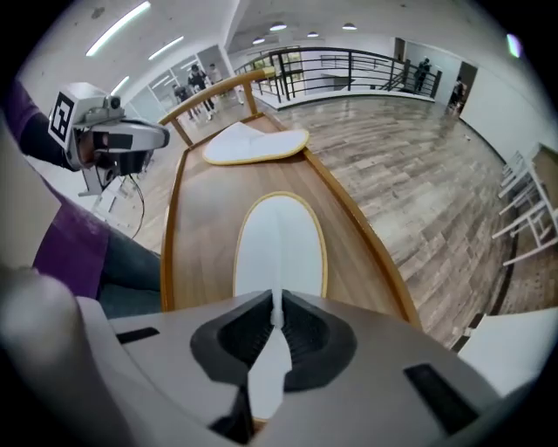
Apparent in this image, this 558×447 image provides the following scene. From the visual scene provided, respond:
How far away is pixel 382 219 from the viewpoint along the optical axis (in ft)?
2.528

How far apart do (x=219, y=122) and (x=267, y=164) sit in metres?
3.236

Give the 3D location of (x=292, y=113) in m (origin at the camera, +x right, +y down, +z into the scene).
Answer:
(0.240, -1.834, 1.728)

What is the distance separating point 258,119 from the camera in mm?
336

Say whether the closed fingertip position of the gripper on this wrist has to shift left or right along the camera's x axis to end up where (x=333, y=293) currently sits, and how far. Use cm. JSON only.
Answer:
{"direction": "right", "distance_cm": 6.6}

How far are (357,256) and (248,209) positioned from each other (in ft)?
0.507

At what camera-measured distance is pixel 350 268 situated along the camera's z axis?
0.130m

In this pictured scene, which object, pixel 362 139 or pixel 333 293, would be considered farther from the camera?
pixel 362 139

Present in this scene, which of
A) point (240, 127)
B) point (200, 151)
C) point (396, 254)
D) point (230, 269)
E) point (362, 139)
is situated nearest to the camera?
point (230, 269)

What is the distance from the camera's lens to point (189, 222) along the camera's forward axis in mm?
206

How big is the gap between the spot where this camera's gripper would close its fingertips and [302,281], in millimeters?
35

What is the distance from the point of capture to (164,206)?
144.9 cm

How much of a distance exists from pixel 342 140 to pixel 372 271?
5.152ft

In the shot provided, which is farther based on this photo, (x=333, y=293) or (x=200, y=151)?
(x=200, y=151)

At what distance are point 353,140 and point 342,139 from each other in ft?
0.414

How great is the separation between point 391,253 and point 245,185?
922 millimetres

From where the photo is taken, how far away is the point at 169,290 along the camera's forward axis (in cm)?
15.7

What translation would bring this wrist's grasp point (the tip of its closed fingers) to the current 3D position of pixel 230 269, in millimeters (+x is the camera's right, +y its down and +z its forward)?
(-52, 0, 51)

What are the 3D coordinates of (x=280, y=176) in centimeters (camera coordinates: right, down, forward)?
(0.4, -8.2, 20.7)

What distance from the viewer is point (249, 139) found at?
0.247 m

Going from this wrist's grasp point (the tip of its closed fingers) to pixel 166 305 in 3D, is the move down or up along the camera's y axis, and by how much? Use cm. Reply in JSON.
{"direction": "down", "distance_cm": 6.1}

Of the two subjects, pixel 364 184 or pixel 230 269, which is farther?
pixel 364 184

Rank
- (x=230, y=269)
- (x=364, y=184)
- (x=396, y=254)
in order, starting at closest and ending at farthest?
(x=230, y=269) < (x=396, y=254) < (x=364, y=184)

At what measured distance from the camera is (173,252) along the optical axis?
191 mm

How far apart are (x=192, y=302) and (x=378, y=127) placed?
228.7 centimetres

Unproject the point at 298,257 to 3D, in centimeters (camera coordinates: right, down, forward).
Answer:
(2.1, 3.0, 13.1)

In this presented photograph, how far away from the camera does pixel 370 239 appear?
0.128 m
